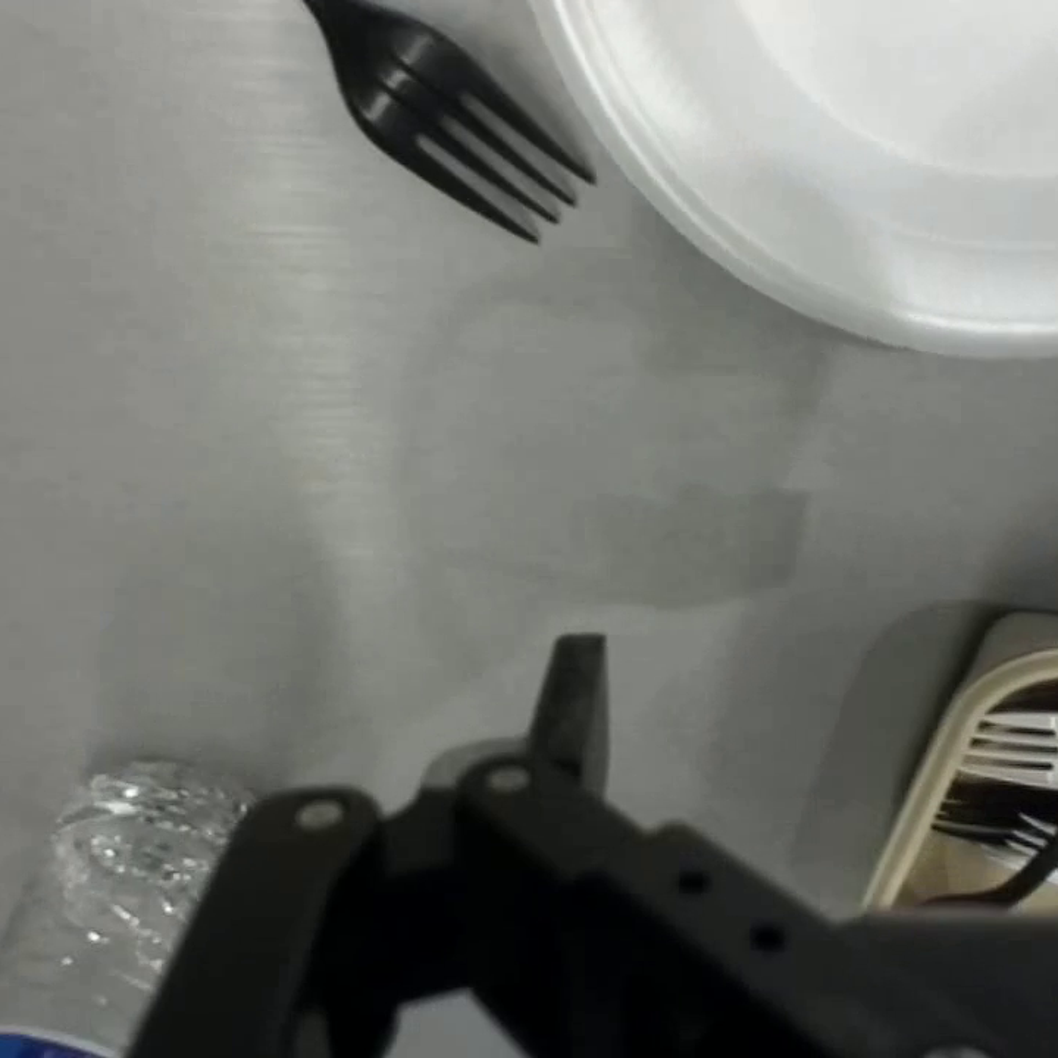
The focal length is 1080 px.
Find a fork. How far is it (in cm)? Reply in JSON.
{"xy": [415, 83], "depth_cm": 23.5}
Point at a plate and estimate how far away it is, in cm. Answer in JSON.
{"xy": [1008, 178], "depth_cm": 25.2}
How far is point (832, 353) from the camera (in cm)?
28.1
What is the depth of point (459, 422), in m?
0.29
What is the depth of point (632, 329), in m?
0.28
